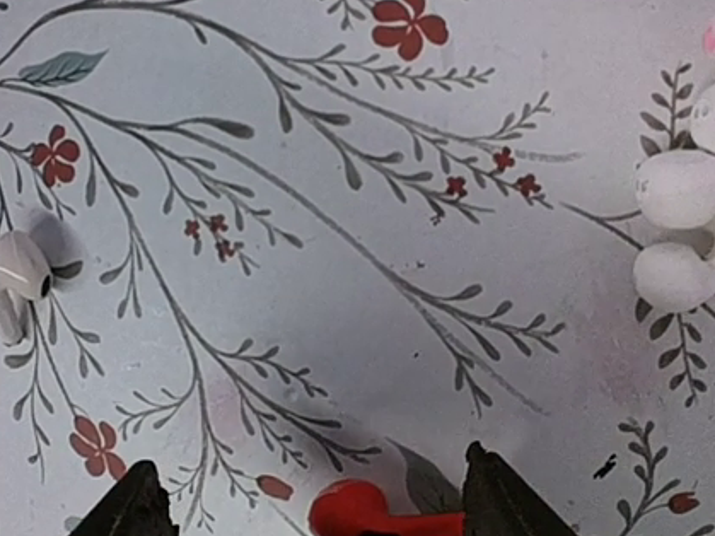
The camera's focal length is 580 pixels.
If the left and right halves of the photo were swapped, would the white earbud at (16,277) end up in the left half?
no
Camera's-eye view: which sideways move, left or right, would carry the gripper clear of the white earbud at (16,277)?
right
